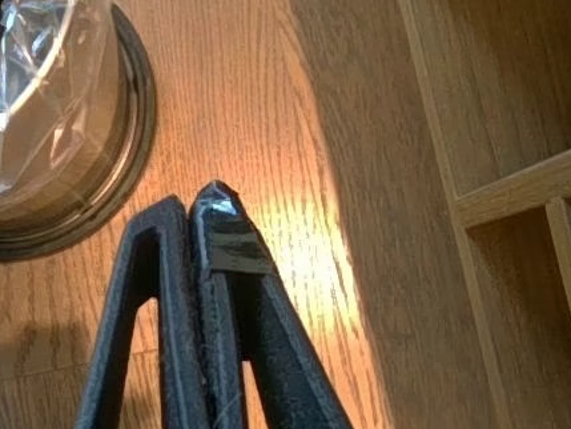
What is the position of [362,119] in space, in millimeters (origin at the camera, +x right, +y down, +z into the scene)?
(52, -70, 665)

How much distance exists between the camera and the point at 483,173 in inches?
21.20

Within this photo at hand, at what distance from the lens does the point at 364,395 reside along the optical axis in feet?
2.110

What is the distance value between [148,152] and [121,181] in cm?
3.2

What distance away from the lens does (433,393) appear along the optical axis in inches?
25.65

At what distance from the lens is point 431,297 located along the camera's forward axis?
0.658 meters

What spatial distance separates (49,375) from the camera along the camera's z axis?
617 millimetres

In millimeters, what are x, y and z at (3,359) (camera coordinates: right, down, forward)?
(-215, 110, 614)

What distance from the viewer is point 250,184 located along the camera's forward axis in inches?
25.58

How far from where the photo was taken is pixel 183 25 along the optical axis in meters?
0.656

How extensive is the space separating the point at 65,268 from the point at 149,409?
123mm

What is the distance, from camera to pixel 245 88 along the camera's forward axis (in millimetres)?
657

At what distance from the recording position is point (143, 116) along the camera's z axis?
25.12 inches

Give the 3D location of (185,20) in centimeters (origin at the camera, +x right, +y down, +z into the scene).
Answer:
(-8.0, -14.8, 65.7)
